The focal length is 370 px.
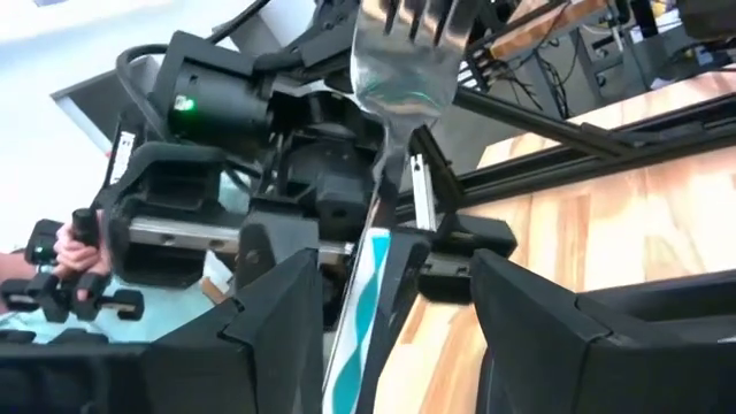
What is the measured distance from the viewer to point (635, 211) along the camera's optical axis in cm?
36.8

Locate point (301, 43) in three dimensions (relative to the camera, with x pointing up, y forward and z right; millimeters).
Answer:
(92, 213, -37)

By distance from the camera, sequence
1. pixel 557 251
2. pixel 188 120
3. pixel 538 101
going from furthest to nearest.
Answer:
1. pixel 538 101
2. pixel 557 251
3. pixel 188 120

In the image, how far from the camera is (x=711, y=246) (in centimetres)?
29.5

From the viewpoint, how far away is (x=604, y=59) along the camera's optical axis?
2.354m

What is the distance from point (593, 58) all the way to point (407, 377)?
263.4 cm

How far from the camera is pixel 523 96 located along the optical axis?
1.514 metres

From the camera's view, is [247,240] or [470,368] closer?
[247,240]

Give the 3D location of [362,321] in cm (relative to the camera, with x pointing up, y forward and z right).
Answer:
(-3.3, 10.5, -0.1)

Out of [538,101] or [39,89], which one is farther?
[39,89]

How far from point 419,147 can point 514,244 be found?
369 millimetres

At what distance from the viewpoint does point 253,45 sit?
4.365 metres

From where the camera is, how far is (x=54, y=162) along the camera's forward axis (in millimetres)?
2872

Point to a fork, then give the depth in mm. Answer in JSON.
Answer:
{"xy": [396, 69], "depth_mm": 101}

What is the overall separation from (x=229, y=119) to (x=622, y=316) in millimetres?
200

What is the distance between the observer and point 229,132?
0.211 metres

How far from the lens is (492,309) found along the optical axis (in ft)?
0.302

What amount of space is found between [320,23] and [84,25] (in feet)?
13.282
